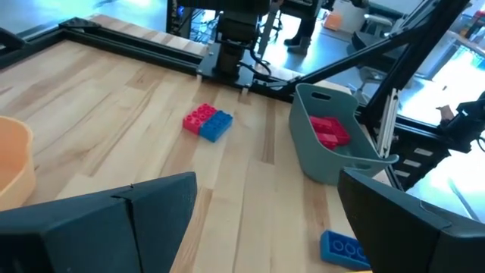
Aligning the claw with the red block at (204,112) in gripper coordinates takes 0.08 m to the left and 0.05 m down.
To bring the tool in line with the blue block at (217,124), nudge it left.
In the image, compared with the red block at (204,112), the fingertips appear lower.
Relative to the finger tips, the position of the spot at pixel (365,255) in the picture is lower.
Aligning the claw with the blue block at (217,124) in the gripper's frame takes 0.06 m to the left and 0.07 m down.
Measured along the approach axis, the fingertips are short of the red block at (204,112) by 0.33 m.
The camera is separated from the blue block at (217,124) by 0.42 m.
